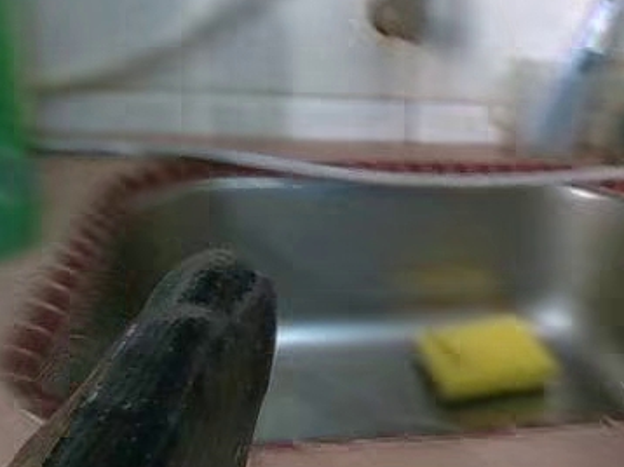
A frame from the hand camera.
(1) How big is the yellow sponge along its longest side?
Solution: I make the yellow sponge about 10 centimeters.
